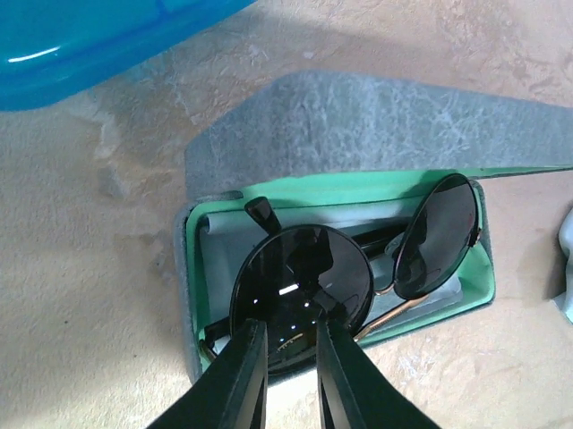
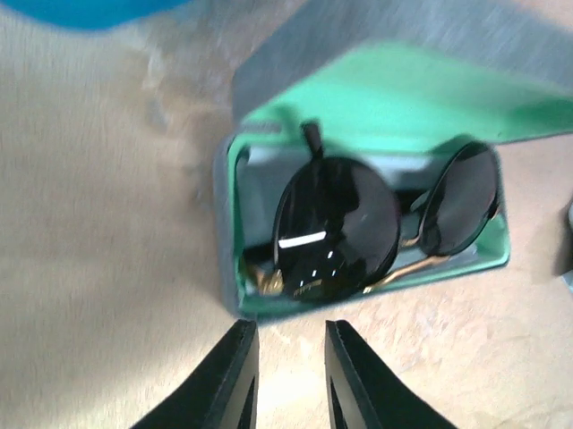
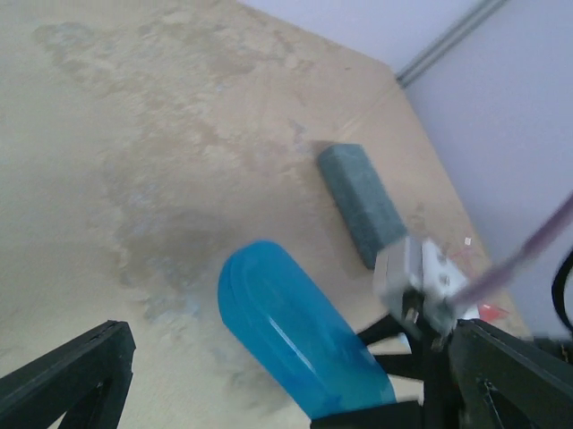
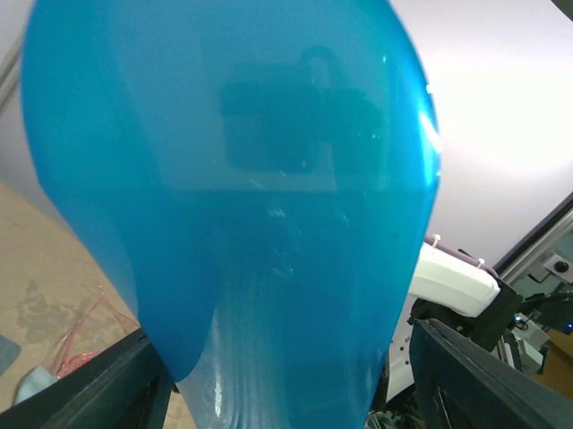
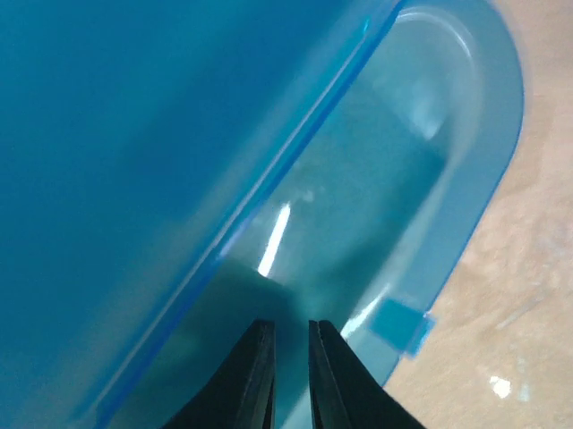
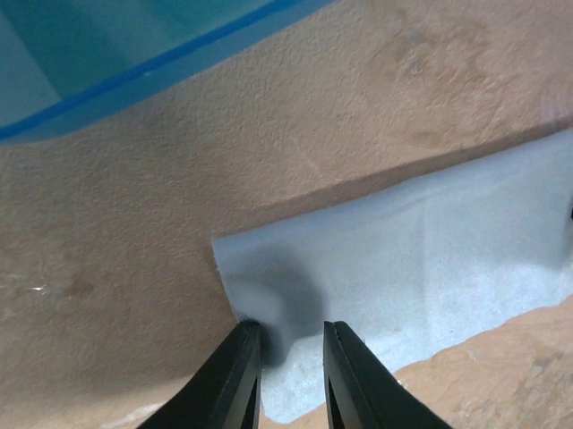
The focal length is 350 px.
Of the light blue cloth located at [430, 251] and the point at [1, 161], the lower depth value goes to the point at [1, 161].
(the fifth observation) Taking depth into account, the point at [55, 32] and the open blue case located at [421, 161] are 11 centimeters apart.
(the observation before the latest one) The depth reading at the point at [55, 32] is 8 centimeters.
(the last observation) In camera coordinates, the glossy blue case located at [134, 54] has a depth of 7 centimeters.
